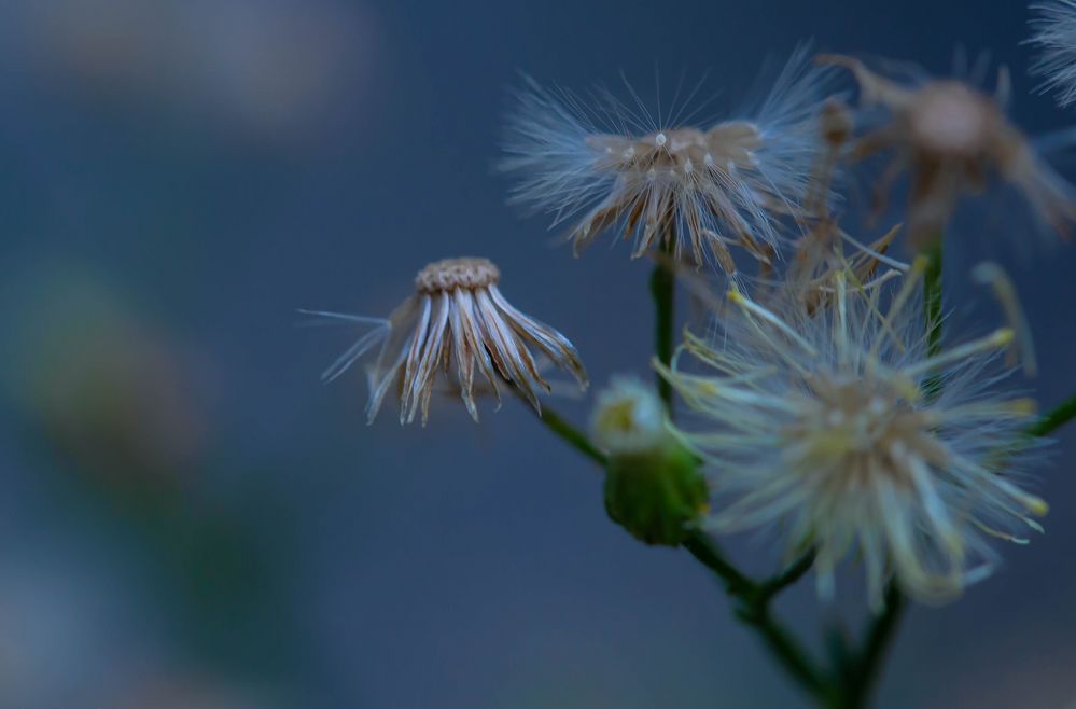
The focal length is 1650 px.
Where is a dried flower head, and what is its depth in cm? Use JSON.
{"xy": [863, 439], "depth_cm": 5.1}
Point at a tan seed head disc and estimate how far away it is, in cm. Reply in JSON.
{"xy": [457, 275], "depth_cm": 5.7}
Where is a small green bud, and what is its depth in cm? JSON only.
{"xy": [646, 466], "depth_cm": 5.1}
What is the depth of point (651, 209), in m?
0.06
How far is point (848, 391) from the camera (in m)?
0.05
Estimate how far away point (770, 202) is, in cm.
5.7
